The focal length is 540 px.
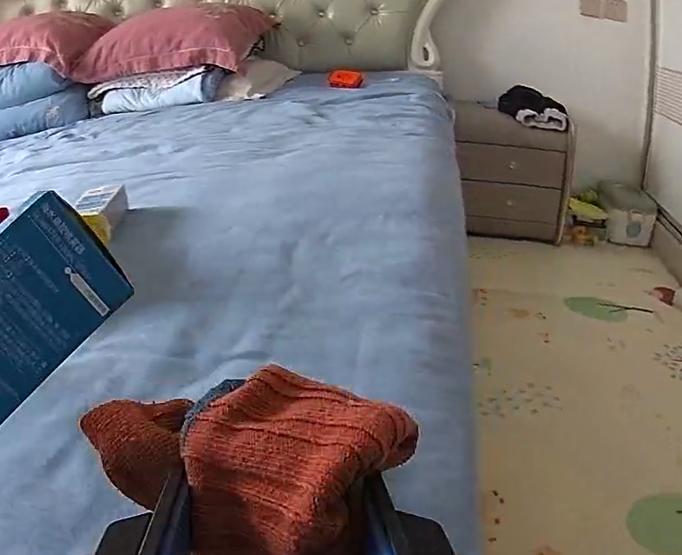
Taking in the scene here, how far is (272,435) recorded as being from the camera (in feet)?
0.347

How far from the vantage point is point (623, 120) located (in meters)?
1.902

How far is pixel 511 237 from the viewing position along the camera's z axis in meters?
1.825

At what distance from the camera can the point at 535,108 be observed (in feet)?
5.548

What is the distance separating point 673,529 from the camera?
0.738 meters

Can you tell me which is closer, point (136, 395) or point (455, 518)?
point (455, 518)

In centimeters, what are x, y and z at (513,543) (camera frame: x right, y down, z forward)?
(29.1, 41.2, 75.1)

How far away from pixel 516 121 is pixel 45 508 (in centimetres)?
175.8

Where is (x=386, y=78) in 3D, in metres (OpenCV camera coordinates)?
(0.167, -0.672, 1.716)

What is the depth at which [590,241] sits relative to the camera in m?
1.848

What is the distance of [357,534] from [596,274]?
172.9 centimetres

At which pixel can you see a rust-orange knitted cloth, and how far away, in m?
[272,464], 0.100 m

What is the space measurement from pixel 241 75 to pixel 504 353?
42.86 inches

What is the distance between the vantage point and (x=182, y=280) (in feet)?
1.501

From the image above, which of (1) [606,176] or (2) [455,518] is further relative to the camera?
(1) [606,176]

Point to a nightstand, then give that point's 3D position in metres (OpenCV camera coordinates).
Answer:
(514, 177), at (0.593, -0.346, 1.729)

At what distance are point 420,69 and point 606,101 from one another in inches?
30.61

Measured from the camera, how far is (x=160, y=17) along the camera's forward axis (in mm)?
1567
